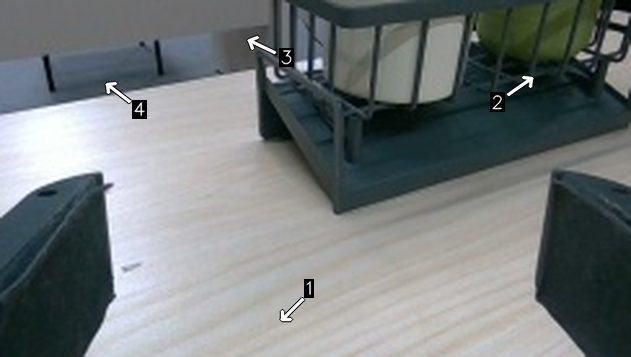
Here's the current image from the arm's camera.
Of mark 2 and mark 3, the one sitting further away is mark 3.
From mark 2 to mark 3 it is 159.8 centimeters.
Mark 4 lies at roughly 211.6 centimeters from the camera.
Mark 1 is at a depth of 22.2 centimeters.
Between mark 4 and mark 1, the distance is 209.9 centimeters.
